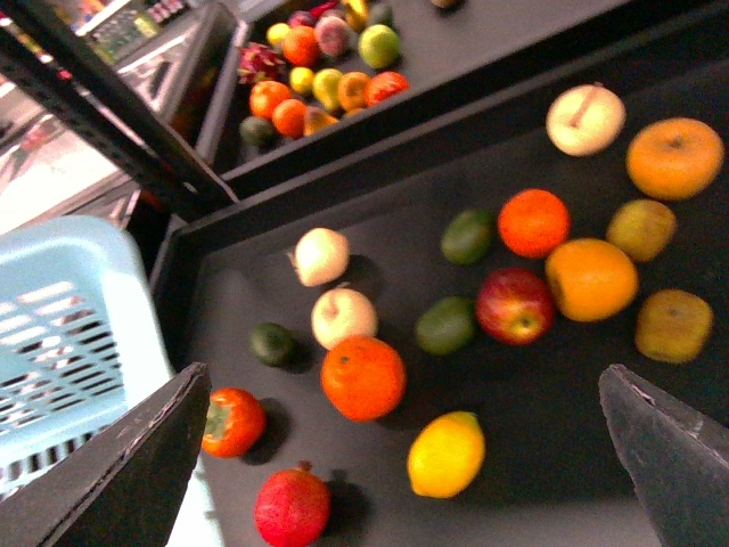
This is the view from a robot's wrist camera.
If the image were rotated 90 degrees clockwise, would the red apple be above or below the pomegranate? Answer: below
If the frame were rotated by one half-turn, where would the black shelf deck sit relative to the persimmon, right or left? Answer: left
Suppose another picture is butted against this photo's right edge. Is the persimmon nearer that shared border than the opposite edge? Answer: no
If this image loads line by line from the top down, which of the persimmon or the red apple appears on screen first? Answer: the red apple
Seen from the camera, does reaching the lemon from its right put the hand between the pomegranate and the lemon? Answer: no
